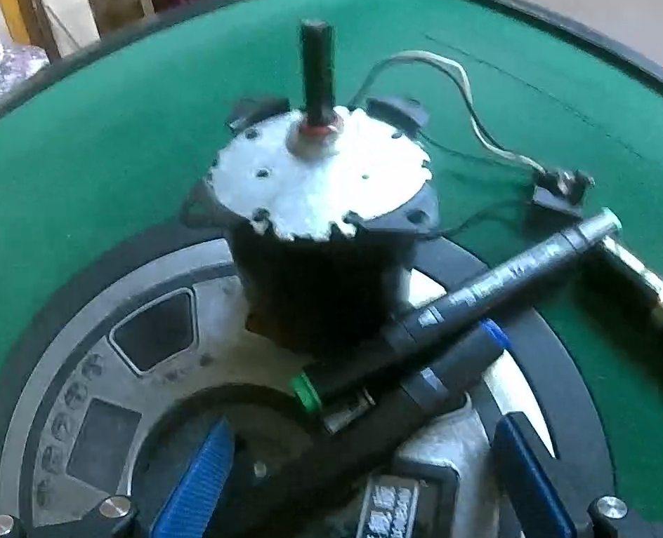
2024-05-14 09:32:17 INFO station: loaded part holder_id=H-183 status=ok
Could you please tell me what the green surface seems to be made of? Felt or similar fabric
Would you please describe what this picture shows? A black motor with a silvery top and an upright shaft sits with two dark marker pens on a round grey and black object, with a green surface around it and blue-padded gripper fingers at the bottom edge.
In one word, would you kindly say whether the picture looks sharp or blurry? Blurry
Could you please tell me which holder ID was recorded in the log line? H-183
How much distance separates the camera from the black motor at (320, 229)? approx. 4.0 inches
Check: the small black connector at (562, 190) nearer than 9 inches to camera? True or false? true
